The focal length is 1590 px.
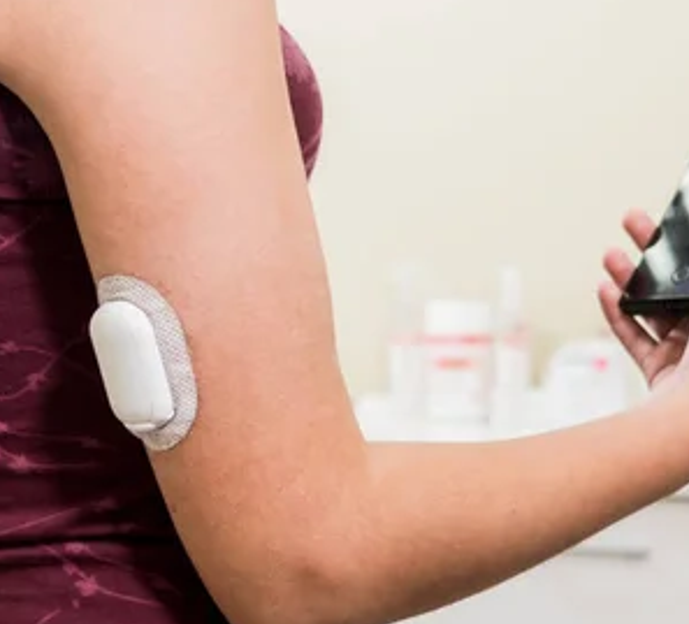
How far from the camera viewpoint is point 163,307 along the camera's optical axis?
0.54m

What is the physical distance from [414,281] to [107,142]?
1.53 metres

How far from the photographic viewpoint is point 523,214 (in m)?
2.04

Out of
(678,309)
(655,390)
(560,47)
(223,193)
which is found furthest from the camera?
(560,47)

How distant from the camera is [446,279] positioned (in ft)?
6.82

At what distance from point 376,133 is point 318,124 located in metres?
1.41

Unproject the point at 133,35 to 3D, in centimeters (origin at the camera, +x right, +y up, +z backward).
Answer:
(-7, 9, -52)

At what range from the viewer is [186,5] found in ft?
1.72

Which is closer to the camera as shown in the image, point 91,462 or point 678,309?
point 91,462

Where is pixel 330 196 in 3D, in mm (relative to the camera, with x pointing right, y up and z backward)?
(-19, 155, -2120)

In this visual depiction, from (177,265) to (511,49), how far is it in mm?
1554

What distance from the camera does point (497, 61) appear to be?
2038 mm

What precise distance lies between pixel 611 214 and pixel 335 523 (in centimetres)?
152

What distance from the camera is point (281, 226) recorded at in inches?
21.2

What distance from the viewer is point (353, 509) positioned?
1.80 feet

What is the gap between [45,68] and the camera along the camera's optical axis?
53 cm

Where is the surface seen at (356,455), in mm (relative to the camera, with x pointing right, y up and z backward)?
(4, -50, -554)

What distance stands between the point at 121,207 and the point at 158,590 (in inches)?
6.7

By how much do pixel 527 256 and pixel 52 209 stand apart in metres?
1.50

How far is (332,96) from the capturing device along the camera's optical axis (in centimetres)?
211

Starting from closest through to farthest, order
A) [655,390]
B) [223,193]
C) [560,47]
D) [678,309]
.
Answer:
[223,193]
[655,390]
[678,309]
[560,47]

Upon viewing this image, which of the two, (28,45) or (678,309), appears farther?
(678,309)

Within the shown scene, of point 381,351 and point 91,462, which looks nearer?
point 91,462
